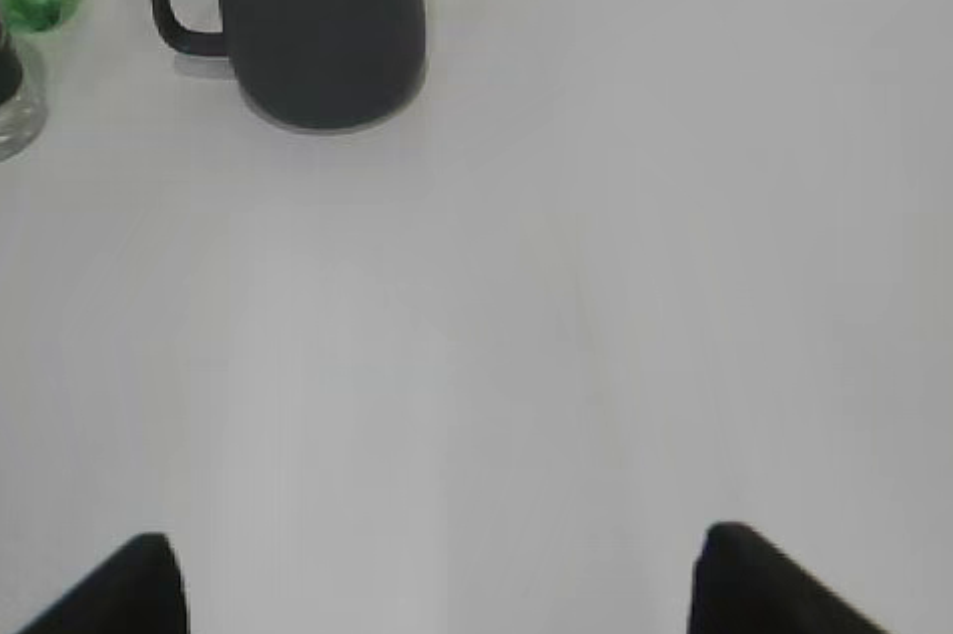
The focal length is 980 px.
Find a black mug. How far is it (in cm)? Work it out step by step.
Position in the image: (320, 41)
Opposite edges: (167, 43), (424, 43)
Size in pixels = 424 − 167 = 257 px
Physical size ≈ 11.4 cm
Depth = focal length × physical size ÷ size in pixels = 980 × 11.4 ÷ 257 = 43.5 cm
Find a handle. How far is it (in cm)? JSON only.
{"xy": [199, 45], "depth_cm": 43.2}
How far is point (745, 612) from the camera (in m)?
0.101
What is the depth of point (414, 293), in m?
0.369
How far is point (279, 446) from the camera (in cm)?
33.2
